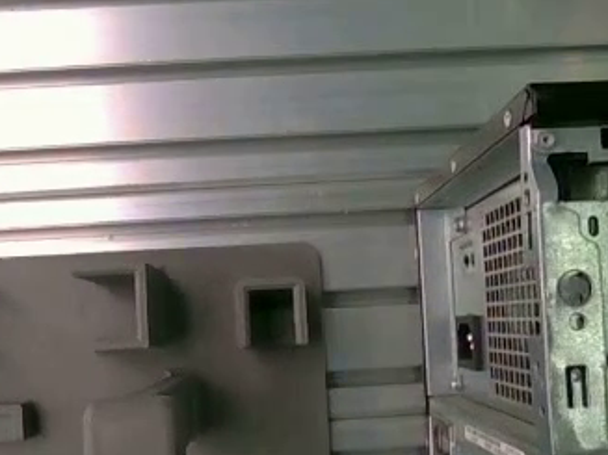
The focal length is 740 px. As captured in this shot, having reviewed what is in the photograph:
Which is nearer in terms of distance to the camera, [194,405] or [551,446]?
[551,446]

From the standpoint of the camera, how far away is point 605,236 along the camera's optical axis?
0.202 meters

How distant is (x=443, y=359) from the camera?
351mm

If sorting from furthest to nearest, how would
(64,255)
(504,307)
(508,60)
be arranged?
(508,60), (64,255), (504,307)

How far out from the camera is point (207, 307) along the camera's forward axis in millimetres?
357

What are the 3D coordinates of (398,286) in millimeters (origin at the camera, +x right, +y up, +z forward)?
(47, -30, 368)

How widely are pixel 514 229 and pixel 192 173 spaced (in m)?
0.169

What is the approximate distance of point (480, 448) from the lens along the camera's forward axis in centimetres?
26.5

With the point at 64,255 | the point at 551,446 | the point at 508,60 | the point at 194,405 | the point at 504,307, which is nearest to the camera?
the point at 551,446

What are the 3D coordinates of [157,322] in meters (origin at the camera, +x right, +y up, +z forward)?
(-0.067, -0.044, 0.335)

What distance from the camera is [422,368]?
14.33 inches

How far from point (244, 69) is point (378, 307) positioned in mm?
137

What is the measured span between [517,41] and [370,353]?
17.5cm

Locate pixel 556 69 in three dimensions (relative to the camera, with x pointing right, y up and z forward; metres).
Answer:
(0.129, 0.080, 0.387)

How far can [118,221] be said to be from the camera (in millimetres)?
367

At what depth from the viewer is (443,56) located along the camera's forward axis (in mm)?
385

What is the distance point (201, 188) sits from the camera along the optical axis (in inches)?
14.60

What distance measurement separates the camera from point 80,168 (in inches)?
14.57

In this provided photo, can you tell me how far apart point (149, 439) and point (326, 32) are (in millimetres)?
241

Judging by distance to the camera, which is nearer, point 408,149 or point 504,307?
point 504,307

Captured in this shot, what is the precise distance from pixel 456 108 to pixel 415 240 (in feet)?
0.231

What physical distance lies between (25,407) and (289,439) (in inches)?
5.05

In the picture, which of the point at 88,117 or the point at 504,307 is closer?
the point at 504,307
